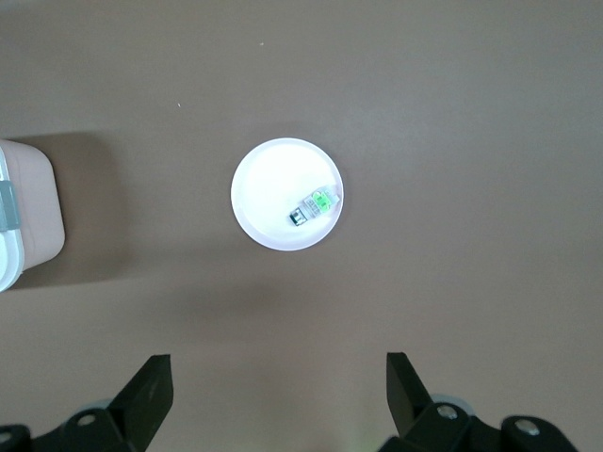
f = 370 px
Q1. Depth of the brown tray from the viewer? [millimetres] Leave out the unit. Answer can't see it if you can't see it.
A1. can't see it

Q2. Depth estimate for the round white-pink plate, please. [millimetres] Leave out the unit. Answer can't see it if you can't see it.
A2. 611

